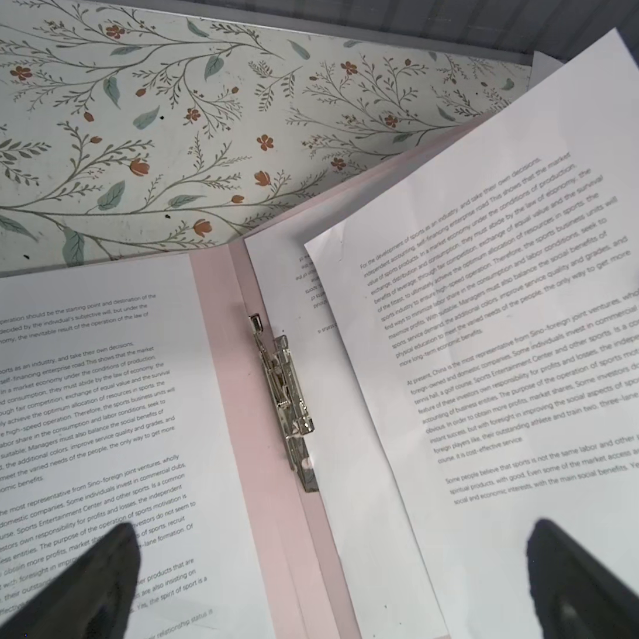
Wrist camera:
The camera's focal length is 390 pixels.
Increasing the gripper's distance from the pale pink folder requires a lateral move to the right.
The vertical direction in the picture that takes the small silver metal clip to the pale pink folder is down.
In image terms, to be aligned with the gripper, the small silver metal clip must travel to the right.
